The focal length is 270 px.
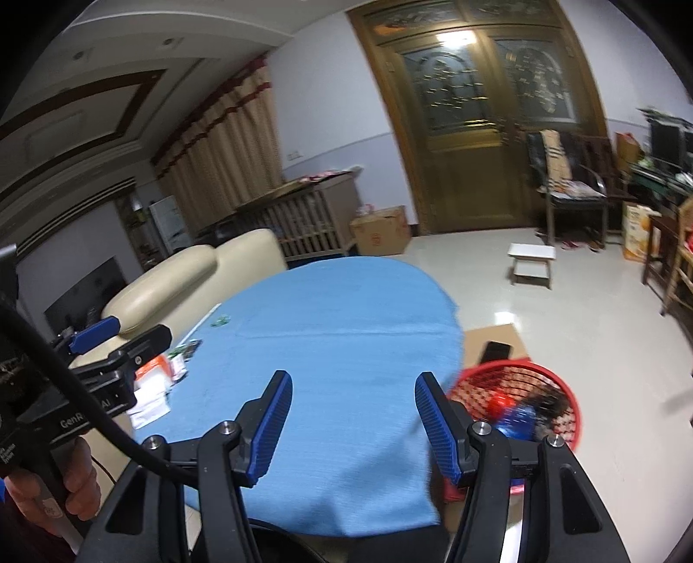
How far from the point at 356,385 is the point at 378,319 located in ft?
0.58

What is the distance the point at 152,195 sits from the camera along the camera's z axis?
3617 mm

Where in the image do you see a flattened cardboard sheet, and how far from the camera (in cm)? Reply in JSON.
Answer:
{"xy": [494, 336], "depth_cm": 62.8}

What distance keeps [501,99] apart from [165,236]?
5063 millimetres

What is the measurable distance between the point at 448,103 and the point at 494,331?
233.9cm

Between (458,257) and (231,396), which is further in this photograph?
(458,257)

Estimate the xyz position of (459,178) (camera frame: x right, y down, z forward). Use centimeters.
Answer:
(105.6, -122.8, 223.2)

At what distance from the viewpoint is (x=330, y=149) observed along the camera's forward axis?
251.7cm

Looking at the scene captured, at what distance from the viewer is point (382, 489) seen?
0.929 ft

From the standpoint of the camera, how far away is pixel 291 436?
1.183ft

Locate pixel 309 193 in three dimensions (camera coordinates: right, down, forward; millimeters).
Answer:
(-356, -970, 2171)

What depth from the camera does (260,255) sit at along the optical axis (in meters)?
1.17

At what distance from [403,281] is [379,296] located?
0.267ft

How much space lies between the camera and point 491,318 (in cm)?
131.2

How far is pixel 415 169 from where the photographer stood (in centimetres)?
232.5

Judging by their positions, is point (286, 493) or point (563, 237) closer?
point (286, 493)

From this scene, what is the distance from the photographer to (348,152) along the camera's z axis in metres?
2.46

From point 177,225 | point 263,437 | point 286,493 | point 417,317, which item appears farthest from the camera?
point 177,225
